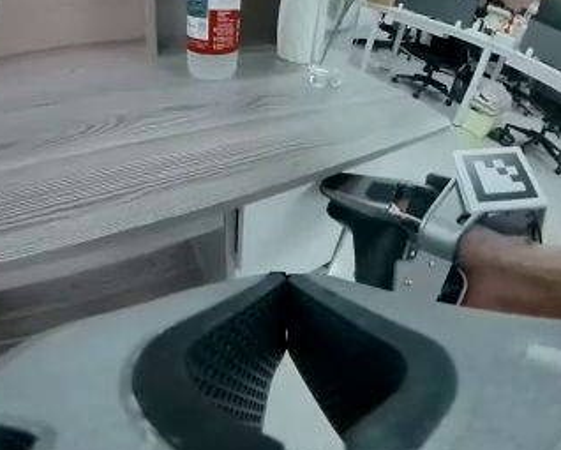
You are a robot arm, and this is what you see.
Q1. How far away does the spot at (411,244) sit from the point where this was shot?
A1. 195 millimetres.

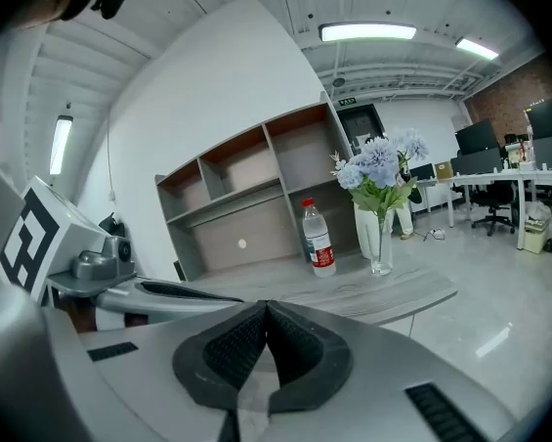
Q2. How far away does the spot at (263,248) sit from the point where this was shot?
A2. 700 millimetres.

